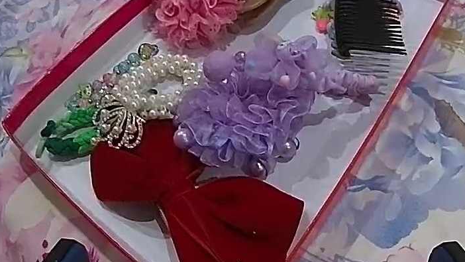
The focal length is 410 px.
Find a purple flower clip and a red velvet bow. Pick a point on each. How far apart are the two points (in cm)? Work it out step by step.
Purple flower clip: at (247, 107), depth ≈ 21.6 cm
Red velvet bow: at (207, 200), depth ≈ 20.8 cm
Difference across the image ≈ 5.3 cm
Depth difference = 21.6 - 20.8 = 0.8 cm
Total distance = sqrt(difference across the image^2 + depth difference^2) = sqrt(5.3^2 + 0.8^2) = 5.4 cm
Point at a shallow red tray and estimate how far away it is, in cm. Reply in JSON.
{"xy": [406, 74], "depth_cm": 22.1}
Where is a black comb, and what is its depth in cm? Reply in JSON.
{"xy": [370, 8], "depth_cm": 27.5}
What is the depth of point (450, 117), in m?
0.24
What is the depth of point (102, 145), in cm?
23.6
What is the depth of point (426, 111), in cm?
24.1
